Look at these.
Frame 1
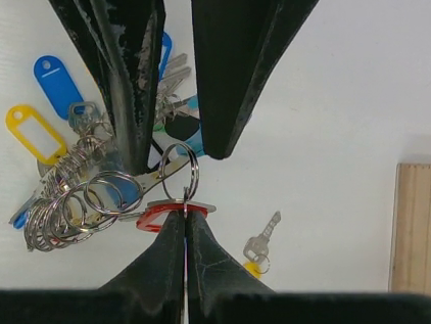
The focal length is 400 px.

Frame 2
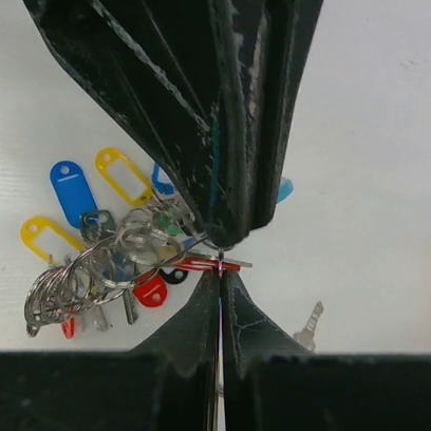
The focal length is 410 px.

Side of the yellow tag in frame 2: left.
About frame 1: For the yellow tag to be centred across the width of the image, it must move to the right.
